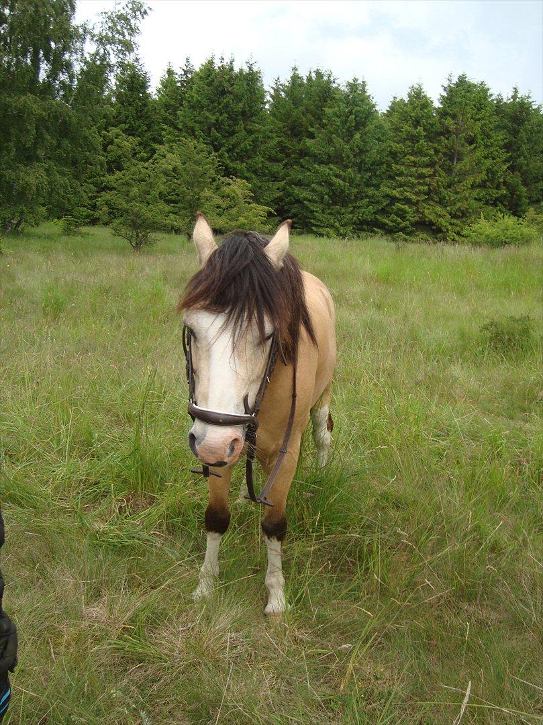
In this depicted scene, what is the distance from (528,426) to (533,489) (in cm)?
92

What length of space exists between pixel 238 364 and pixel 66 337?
400 cm

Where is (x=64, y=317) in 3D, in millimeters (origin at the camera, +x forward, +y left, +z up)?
(5930, 2607, 569)

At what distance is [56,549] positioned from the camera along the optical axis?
2.43 m

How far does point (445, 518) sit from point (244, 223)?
39.3 feet

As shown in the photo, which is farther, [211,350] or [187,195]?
[187,195]

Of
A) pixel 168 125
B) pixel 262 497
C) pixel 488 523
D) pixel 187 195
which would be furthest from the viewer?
pixel 168 125

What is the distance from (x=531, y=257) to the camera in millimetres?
10094

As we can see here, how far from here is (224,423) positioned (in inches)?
69.5

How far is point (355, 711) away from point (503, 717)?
23.0 inches

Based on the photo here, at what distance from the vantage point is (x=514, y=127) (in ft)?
107

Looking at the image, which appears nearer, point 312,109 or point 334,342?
point 334,342

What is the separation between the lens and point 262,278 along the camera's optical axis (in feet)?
6.63

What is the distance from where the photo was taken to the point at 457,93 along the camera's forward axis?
29.6 meters

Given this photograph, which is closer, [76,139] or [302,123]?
[76,139]

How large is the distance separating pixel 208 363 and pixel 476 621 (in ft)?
6.10

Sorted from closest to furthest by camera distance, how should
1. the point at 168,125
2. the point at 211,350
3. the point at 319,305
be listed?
the point at 211,350 < the point at 319,305 < the point at 168,125

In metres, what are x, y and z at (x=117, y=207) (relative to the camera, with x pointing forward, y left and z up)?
(13.67, 4.45, 4.48)

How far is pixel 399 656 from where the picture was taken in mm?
2082

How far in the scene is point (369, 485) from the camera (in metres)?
3.09

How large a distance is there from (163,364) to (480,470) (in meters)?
2.99

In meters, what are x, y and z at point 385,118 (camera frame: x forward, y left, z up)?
(32.53, -7.87, 16.82)

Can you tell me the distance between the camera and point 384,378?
15.0 ft
